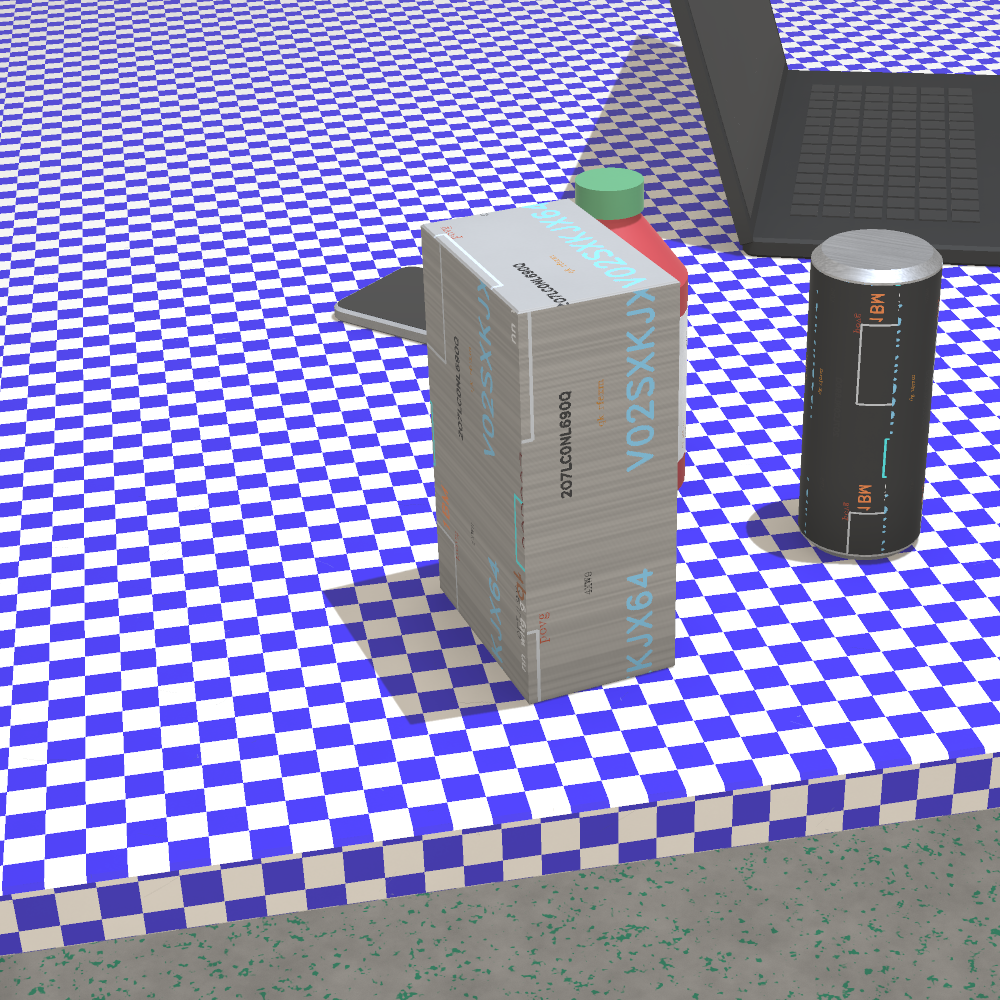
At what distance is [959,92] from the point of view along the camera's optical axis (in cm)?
137.0

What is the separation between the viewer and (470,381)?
2.416 feet

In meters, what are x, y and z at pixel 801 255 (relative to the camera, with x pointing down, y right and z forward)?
(-0.143, 0.176, 1.141)

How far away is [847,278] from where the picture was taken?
0.780 meters

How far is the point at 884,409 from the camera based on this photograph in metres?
0.802

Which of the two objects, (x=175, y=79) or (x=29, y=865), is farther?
(x=175, y=79)

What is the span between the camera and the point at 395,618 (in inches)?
31.97

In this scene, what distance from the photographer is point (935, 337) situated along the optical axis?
0.804 meters

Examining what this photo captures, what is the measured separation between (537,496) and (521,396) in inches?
1.65

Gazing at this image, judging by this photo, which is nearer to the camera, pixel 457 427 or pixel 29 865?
pixel 29 865

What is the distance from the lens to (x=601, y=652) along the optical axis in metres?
0.756

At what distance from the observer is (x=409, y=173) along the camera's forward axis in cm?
129.7

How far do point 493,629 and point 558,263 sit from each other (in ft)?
0.502

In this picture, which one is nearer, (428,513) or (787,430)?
(428,513)

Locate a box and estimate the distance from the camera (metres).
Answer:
(554,443), 0.704 metres

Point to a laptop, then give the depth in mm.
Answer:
[841,142], 1284 mm

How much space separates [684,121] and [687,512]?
563mm

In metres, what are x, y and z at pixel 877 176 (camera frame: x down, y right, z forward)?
(-0.203, 0.237, 1.225)

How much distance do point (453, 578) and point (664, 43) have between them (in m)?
0.850
